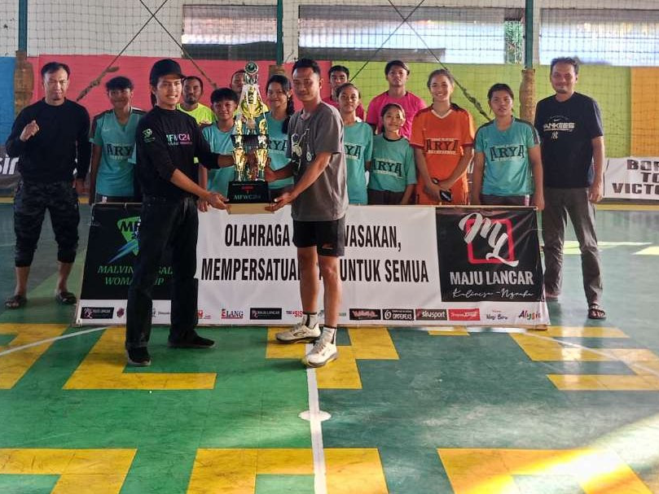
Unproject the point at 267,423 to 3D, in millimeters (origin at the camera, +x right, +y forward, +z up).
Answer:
(-347, 4918, -990)

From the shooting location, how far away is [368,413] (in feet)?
16.7

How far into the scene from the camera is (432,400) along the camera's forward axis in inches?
211

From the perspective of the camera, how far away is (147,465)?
4.27 metres

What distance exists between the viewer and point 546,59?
68.8 feet

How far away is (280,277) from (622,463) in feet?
11.5

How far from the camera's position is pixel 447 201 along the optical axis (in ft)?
25.5

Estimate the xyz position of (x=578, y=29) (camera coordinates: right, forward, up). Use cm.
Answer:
(588, 2078, 513)

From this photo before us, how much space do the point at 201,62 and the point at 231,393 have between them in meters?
14.6

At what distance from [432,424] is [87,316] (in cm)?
337

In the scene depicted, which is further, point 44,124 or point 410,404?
point 44,124

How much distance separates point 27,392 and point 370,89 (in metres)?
15.0

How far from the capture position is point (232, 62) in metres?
19.0

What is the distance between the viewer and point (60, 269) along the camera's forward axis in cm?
806

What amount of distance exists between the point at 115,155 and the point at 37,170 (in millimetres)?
726

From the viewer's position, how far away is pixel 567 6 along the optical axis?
20561mm

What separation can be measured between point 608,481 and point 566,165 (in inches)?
161

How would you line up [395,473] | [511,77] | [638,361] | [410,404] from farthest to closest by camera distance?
1. [511,77]
2. [638,361]
3. [410,404]
4. [395,473]

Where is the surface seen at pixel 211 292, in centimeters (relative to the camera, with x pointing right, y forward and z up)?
(-97, 720, -37)

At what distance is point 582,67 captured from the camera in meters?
20.2

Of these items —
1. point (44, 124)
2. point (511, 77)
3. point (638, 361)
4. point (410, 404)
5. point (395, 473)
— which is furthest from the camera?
point (511, 77)

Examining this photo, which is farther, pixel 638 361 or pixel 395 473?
pixel 638 361

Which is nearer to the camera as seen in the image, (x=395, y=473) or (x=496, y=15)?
(x=395, y=473)
